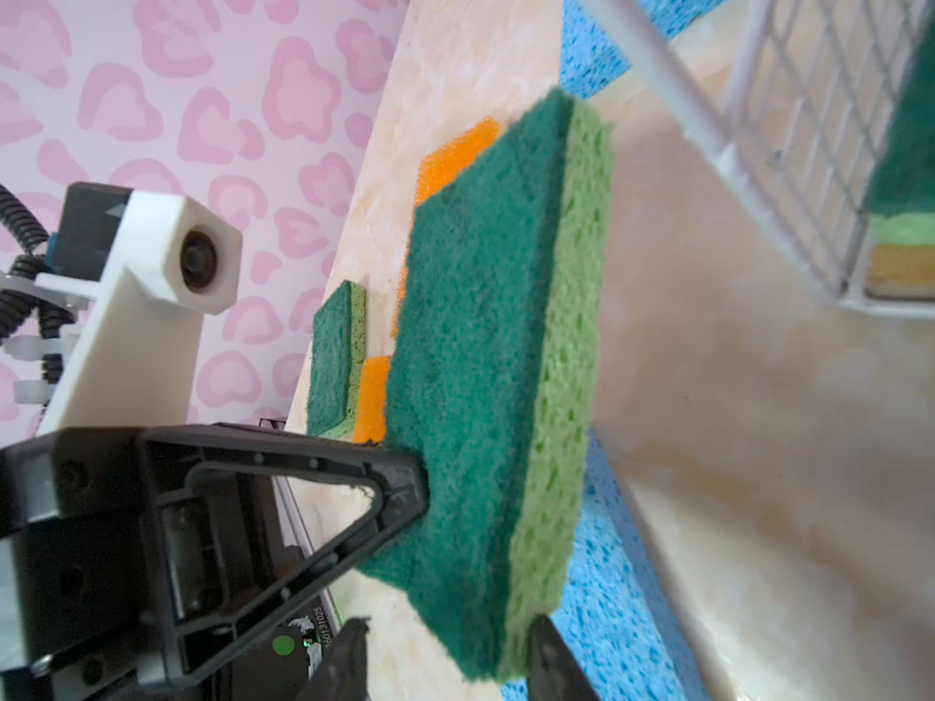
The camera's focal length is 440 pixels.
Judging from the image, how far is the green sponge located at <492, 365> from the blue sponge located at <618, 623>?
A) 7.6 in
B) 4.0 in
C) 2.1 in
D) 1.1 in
B)
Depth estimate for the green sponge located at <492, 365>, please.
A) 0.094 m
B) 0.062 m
A)
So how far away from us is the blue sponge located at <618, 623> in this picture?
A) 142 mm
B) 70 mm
A)
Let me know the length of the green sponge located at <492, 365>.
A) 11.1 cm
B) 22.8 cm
A)
